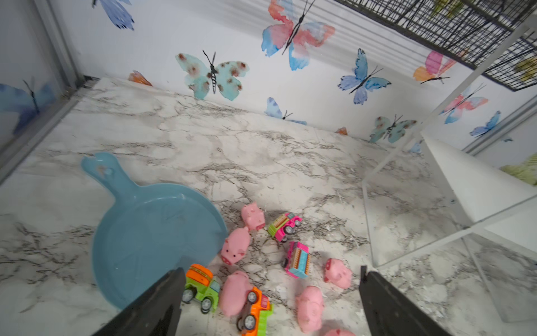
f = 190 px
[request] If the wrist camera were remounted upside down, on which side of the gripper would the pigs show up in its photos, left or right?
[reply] right
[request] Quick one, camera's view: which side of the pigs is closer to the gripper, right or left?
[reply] right
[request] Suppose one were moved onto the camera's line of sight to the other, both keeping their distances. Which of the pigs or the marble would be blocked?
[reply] the marble
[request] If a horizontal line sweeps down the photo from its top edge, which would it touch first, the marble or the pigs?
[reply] the marble
